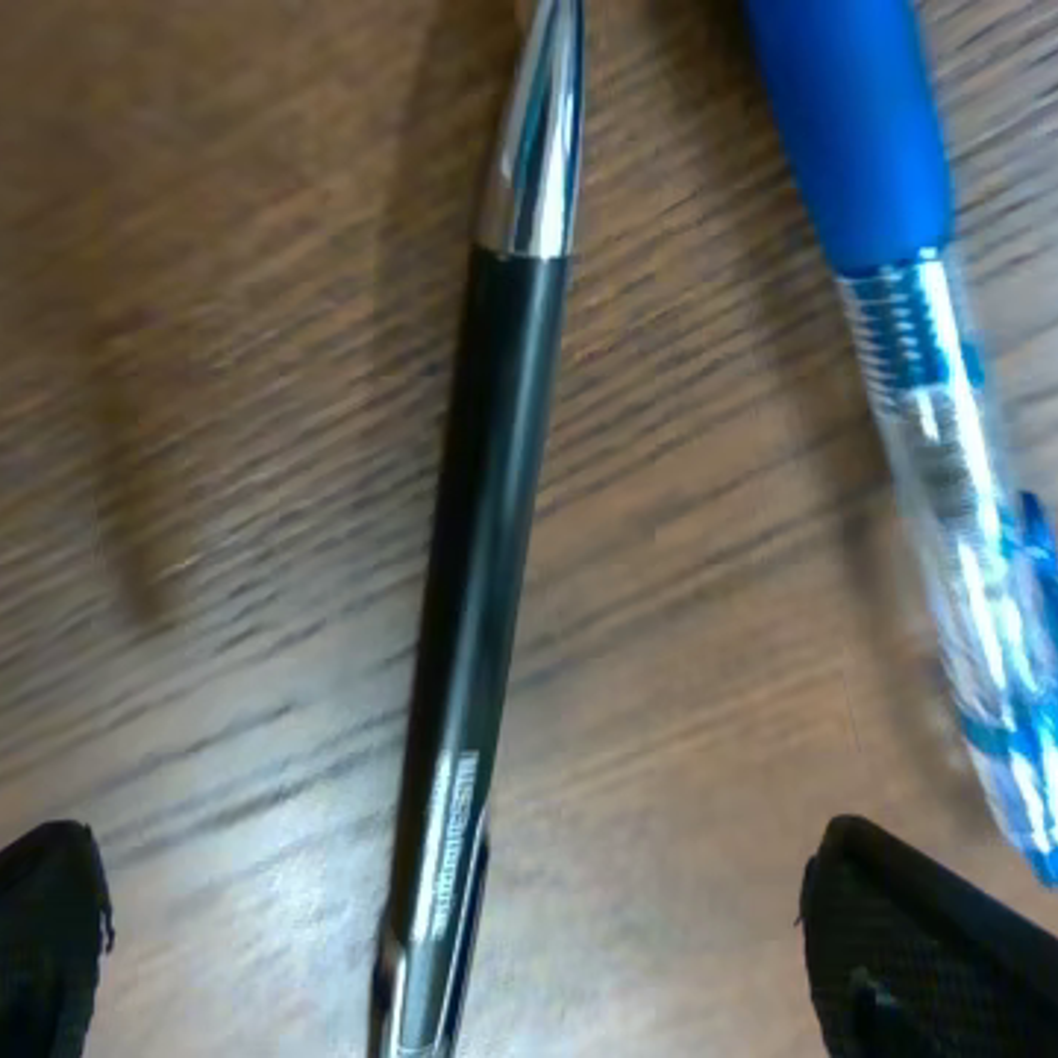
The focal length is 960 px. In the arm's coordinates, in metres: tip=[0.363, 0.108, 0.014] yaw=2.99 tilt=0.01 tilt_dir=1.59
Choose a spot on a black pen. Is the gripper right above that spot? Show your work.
Black pen: pixel (504, 365)
Going straight down, the gripper lands at: (461, 773)
Offset right in the image ≈ 0.003 m
Offset up in the image ≈ 0.047 m
Image right, in the arm's axes = (cos(yaw), sin(yaw)) = (cos(2.99), sin(2.99)) = (-0.989, 0.151)
Image up, in the arm's axes = (-sin(yaw), cos(yaw)) = (-0.151, -0.989)
Move = offset right · image right + offset up · image up = 0.003 · (-0.989, 0.151) + 0.047 · (-0.151, -0.989) = (-0.010, -0.046) m
Target = tip + move = (0.363, 0.108) + (-0.010, -0.046) = (0.353, 0.062) m
Distance to move = √((-0.010)² + (-0.046)²) = 0.047 m
Lined up (within 0.02 m)? 0.047 ≥ 0.02, so no
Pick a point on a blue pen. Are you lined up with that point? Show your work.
Blue pen: pixel (836, 45)
Going straight down, the gripper lands at: (461, 773)
Offset right in the image ≈ 0.028 m
Offset up in the image ≈ 0.074 m
Image right, in the arm's axes = (cos(yaw), sin(yaw)) = (cos(2.99), sin(2.99)) = (-0.989, 0.151)
Image up, in the arm's axes = (-sin(yaw), cos(yaw)) = (-0.151, -0.989)
Move = offset right · image right + offset up · image up = 0.028 · (-0.989, 0.151) + 0.074 · (-0.151, -0.989) = (-0.039, -0.069) m
Target = tip + move = (0.363, 0.108) + (-0.039, -0.069) = (0.324, 0.039) m
Distance to move = √((-0.039)² + (-0.069)²) = 0.079 m
Lined up (within 0.02 m)? 0.079 ≥ 0.02, so no
